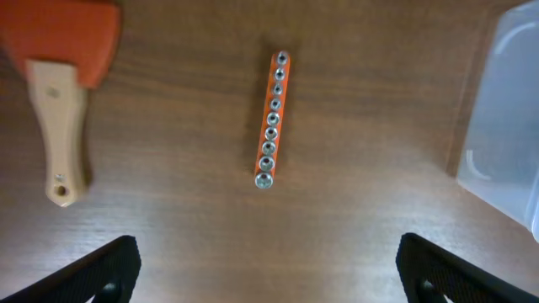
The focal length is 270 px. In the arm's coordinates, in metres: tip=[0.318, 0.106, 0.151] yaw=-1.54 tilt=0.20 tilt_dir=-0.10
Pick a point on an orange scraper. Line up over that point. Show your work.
Orange scraper: at (59, 33)
Spot straight below the gripper: (264, 146)
Gap right in the image: about -0.169 m
Gap up in the image: about 0.092 m
Image right, in the arm's axes = (cos(yaw), sin(yaw)) = (cos(-1.54), sin(-1.54)) = (0.031, -1.000)
Image up, in the arm's axes = (-sin(yaw), cos(yaw)) = (1.000, 0.031)
Move = gap right * image right + gap up * image up = -0.169 * (0.031, -1.000) + 0.092 * (1.000, 0.031) = (0.087, 0.172) m
New position = tip + move = (0.318, 0.106) + (0.087, 0.172) = (0.405, 0.278) m
Length of the move = sqrt(0.087^2 + 0.172^2) = 0.193 m
Lined up before the move (within 0.02 m)? 0.193 >= 0.02, so no
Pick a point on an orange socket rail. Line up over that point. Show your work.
Orange socket rail: at (280, 70)
Spot straight below the gripper: (264, 146)
Gap right in the image: about 0.012 m
Gap up in the image: about 0.064 m
Image right, in the arm's axes = (cos(yaw), sin(yaw)) = (cos(-1.54), sin(-1.54)) = (0.031, -1.000)
Image up, in the arm's axes = (-sin(yaw), cos(yaw)) = (1.000, 0.031)
Move = gap right * image right + gap up * image up = 0.012 * (0.031, -1.000) + 0.064 * (1.000, 0.031) = (0.064, -0.010) m
New position = tip + move = (0.318, 0.106) + (0.064, -0.010) = (0.382, 0.096) m
Length of the move = sqrt(0.064^2 + (-0.010)^2) = 0.065 m
Lined up before the move (within 0.02 m)? 0.065 >= 0.02, so no
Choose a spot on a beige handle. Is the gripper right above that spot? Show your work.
Beige handle: at (56, 93)
Spot straight below the gripper: (264, 146)
Gap right in the image: about -0.174 m
Gap up in the image: about 0.044 m
Image right, in the arm's axes = (cos(yaw), sin(yaw)) = (cos(-1.54), sin(-1.54)) = (0.031, -1.000)
Image up, in the arm's axes = (-sin(yaw), cos(yaw)) = (1.000, 0.031)
Move = gap right * image right + gap up * image up = -0.174 * (0.031, -1.000) + 0.044 * (1.000, 0.031) = (0.039, 0.175) m
New position = tip + move = (0.318, 0.106) + (0.039, 0.175) = (0.357, 0.281) m
Length of the move = sqrt(0.039^2 + 0.175^2) = 0.179 m
Lined up (within 0.02 m)? 0.179 >= 0.02, so no
